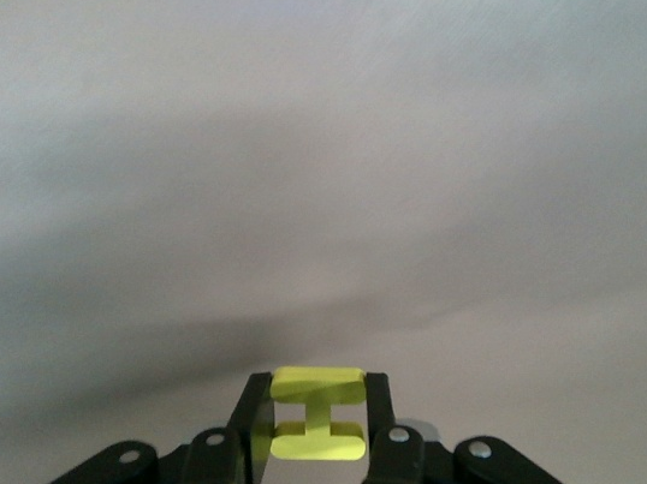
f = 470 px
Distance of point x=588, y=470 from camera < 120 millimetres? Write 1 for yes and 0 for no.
0
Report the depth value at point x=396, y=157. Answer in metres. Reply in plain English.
Point x=396, y=157 appears at a camera distance of 0.208 metres.
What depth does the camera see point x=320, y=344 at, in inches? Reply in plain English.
From the viewpoint of this photo, point x=320, y=344 is 9.4 inches away.
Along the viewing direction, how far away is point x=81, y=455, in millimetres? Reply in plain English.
Seen from the camera, point x=81, y=455 lies at a depth of 255 millimetres.
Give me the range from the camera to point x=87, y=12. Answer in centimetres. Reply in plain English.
In this image, the depth of point x=87, y=12 is roughly 18.6 centimetres.
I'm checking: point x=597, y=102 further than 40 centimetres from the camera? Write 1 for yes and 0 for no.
0
